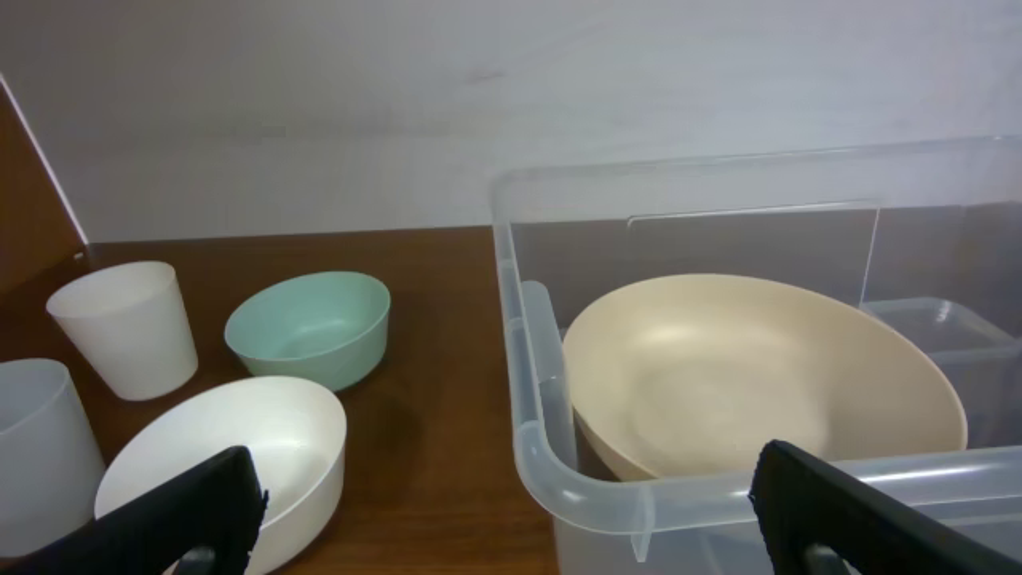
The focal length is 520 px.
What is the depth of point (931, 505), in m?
0.146
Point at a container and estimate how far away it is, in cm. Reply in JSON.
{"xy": [882, 222], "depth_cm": 38.7}
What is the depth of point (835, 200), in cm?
37.7
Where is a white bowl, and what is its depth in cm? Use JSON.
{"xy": [267, 414], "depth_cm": 31.5}
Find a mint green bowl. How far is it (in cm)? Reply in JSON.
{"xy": [307, 329], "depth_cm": 43.1}
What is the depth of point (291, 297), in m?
0.423
